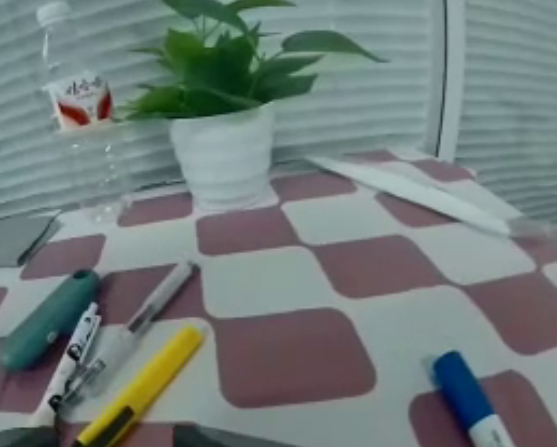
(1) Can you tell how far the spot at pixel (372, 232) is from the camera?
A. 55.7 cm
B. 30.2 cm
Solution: B.
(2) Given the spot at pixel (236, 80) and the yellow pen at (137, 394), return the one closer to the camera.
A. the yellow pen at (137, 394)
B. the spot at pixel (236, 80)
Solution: A.
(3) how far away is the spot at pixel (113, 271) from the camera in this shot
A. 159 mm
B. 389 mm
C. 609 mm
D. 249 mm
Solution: D.
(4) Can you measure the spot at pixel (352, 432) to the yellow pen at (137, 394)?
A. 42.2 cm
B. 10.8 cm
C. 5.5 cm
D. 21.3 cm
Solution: B.
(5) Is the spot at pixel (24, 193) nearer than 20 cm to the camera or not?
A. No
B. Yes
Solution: A.
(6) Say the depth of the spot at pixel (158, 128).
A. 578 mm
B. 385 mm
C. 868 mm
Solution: B.
